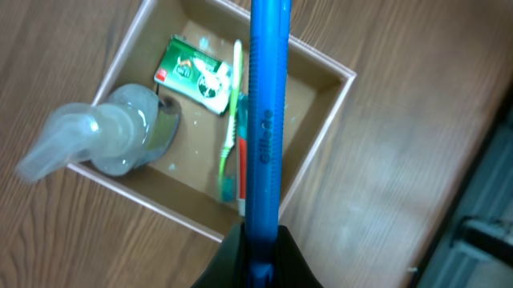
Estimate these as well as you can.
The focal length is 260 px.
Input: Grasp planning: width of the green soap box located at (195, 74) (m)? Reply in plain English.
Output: The real width of the green soap box located at (195, 74) is roughly 0.050 m.
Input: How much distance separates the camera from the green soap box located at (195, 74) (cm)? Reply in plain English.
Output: Looking through the camera, the green soap box located at (195, 74) is about 29.0 cm away.
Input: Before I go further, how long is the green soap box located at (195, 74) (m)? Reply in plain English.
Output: A ruler laid along the green soap box located at (195, 74) would read about 0.082 m.
